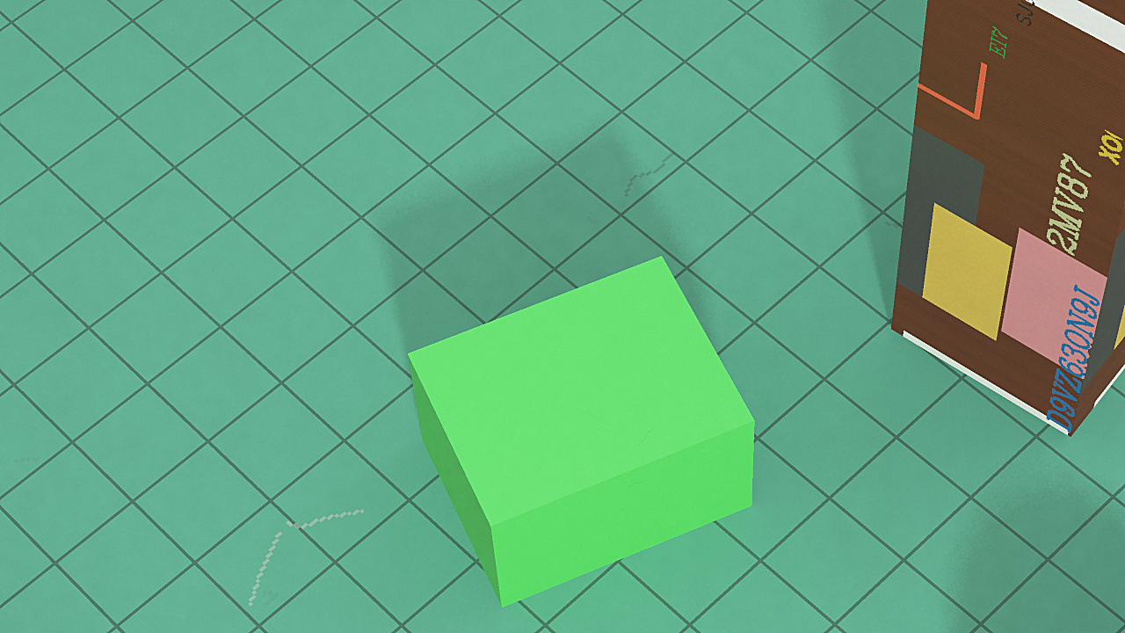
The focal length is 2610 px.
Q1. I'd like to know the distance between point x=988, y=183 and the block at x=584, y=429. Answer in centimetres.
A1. 7.2

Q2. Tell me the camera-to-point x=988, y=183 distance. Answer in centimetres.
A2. 39.1

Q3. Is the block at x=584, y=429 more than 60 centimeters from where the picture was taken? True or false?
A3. false

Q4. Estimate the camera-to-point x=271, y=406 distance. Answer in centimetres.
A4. 43.7

